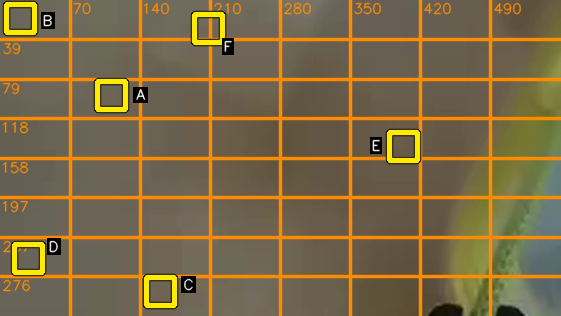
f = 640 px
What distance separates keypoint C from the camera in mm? About 166 mm
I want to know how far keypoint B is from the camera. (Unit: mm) About 188 mm
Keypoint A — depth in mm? About 185 mm
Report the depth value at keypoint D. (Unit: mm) About 163 mm
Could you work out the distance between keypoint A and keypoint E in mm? About 85 mm
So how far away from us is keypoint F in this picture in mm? About 201 mm
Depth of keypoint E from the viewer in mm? About 201 mm
